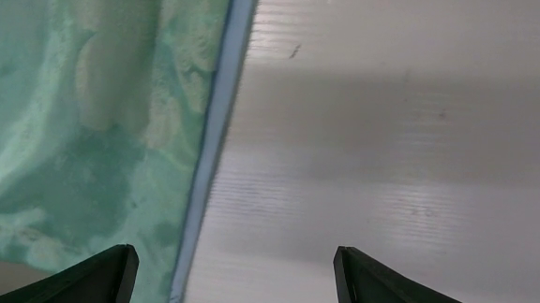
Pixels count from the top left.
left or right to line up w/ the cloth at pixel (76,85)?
Left.
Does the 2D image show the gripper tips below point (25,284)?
No.
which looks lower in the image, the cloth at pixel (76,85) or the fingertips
The fingertips.
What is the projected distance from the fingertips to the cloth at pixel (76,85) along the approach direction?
7.6 cm.
